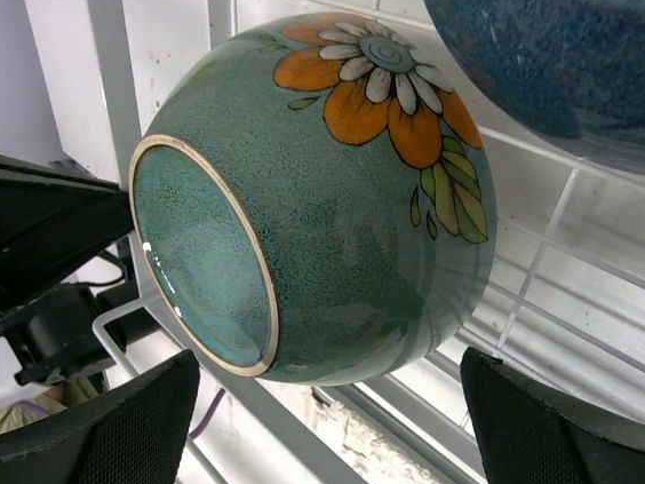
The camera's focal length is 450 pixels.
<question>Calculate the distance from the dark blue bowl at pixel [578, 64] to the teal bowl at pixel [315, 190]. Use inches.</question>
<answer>2.7 inches</answer>
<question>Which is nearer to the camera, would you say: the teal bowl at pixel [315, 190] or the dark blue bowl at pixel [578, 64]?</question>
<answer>the dark blue bowl</answer>
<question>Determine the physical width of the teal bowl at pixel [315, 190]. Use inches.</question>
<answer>5.4 inches</answer>
